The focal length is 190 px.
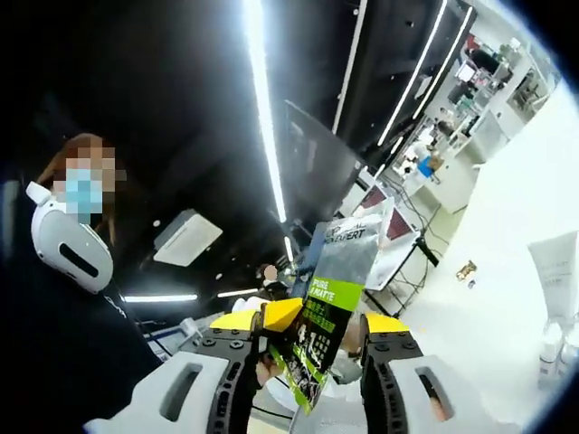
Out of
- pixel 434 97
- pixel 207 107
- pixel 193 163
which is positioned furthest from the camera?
pixel 434 97

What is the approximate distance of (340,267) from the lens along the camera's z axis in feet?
0.454

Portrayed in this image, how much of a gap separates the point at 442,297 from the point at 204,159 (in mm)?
2597

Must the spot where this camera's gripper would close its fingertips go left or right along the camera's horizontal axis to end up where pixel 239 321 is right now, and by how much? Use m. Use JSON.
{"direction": "left", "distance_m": 0.045}

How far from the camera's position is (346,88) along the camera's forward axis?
2.535 m

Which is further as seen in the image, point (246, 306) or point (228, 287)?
point (228, 287)

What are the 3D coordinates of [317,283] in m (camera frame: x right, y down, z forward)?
(0.014, 0.050, 0.159)

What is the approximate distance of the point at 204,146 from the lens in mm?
1970

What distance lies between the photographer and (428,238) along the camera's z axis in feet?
8.932

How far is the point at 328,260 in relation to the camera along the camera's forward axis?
0.521 ft

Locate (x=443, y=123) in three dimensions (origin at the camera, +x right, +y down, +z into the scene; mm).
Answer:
(4409, -3171, 4052)

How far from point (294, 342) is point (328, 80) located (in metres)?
3.233

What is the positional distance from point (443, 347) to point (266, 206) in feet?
13.301

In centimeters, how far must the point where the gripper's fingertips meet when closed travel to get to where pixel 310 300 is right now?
2.7

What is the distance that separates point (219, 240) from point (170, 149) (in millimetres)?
2417

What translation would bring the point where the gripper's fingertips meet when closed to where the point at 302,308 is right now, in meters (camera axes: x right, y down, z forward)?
(-0.010, 0.019, 0.033)

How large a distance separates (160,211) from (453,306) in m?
2.919

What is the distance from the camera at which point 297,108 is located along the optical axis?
1.836ft

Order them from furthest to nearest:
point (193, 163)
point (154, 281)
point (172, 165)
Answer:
point (154, 281)
point (193, 163)
point (172, 165)

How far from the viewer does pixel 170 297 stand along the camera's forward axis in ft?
11.755

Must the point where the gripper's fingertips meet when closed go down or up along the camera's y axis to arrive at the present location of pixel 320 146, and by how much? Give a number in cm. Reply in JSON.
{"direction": "up", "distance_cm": 32.9}

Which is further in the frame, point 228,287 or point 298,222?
point 228,287

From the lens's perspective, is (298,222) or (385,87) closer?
(298,222)

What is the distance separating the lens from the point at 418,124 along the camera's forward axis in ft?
16.034

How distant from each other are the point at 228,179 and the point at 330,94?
218.2 centimetres

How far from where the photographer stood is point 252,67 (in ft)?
3.957

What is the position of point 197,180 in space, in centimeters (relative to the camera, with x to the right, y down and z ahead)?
(-141.1, -61.6, 227.8)
